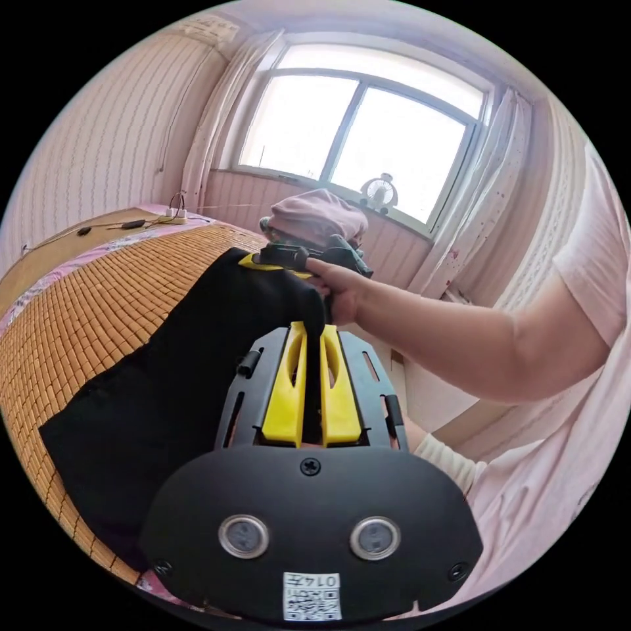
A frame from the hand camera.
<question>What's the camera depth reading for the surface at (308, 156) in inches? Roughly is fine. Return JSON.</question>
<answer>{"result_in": 47}</answer>
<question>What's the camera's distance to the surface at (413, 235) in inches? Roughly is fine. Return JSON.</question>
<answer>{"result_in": 48}</answer>
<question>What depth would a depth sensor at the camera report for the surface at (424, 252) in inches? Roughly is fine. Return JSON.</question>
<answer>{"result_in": 49}</answer>
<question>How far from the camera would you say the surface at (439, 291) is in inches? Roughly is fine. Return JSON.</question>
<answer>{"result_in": 44}</answer>
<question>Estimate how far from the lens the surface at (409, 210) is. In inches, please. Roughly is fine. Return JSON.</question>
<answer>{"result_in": 46}</answer>
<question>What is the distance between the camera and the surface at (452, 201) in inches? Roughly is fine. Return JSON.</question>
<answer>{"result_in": 40}</answer>
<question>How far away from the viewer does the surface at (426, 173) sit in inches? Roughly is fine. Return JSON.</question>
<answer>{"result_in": 39}</answer>
